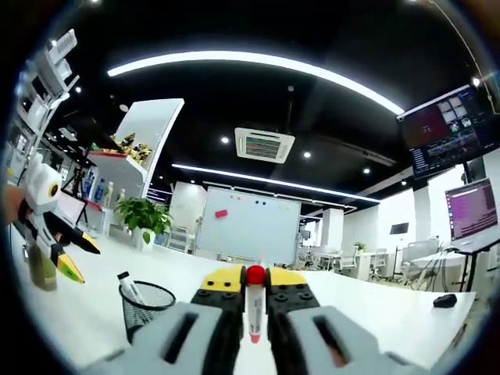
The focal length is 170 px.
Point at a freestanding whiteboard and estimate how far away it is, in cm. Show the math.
Pixel: (259, 226)
Opposite edges: (203, 217), (298, 235)
Span in the image = sqrt((298 - 203)^2 + (235 - 217)^2) = 97 px
Physical span: about 87.0 cm
Distance from the camera = focal length * physical span / span in the image = 170 * 87.0 / 97 = 152.5 cm
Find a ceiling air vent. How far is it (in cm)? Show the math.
Pixel: (259, 144)
Opposite edges: (236, 141), (289, 150)
Span in the image = sqrt((289 - 236)^2 + (150 - 141)^2) = 54 px
Physical span: about 90.8 cm
Distance from the camera = focal length * physical span / span in the image = 170 * 90.8 / 54 = 285.9 cm
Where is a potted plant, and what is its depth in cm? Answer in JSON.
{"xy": [148, 219], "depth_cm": 74.5}
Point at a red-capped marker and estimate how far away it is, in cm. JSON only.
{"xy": [255, 273], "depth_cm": 10.0}
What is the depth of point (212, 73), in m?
2.05
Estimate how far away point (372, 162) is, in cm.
343.1
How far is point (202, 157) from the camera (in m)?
4.34
